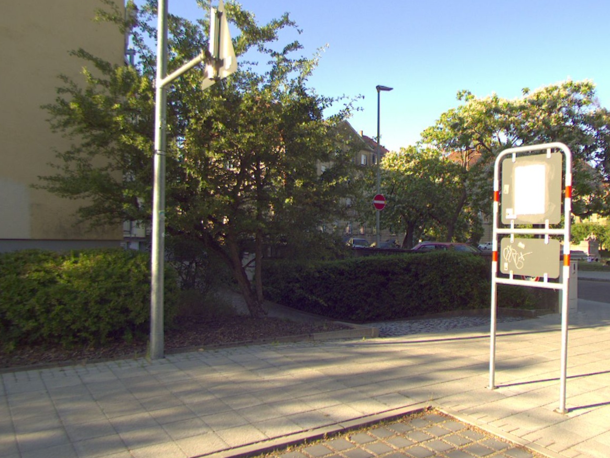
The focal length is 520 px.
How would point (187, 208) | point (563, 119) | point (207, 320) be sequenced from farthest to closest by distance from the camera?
point (563, 119)
point (207, 320)
point (187, 208)

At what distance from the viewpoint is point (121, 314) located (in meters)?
5.78

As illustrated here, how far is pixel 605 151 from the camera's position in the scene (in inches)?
1150

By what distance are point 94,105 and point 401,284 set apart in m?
8.60

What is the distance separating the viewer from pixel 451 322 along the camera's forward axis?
8.60 m

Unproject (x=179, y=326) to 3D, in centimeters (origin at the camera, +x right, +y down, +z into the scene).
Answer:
(-162, 122, 678)

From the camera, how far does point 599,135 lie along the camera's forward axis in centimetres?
2606

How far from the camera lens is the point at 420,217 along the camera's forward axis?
159 ft

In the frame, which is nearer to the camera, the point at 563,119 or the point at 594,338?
the point at 594,338

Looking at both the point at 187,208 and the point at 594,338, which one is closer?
the point at 187,208

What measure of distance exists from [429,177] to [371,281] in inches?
1051

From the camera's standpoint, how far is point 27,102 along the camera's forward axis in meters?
7.69

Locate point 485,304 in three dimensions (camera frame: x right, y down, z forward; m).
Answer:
(3.75, 1.50, 10.62)

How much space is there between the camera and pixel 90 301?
559 cm

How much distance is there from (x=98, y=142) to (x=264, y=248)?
3.12m

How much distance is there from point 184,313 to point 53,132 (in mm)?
3180

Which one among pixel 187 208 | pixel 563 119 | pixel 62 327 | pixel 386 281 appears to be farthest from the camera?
pixel 563 119

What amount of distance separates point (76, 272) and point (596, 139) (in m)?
30.9

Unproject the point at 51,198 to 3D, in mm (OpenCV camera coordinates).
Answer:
(-3724, -429, 7806)

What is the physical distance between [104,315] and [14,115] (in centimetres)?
369

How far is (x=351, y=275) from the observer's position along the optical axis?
14.3 m

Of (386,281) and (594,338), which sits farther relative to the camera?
(386,281)

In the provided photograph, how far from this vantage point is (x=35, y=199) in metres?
7.71
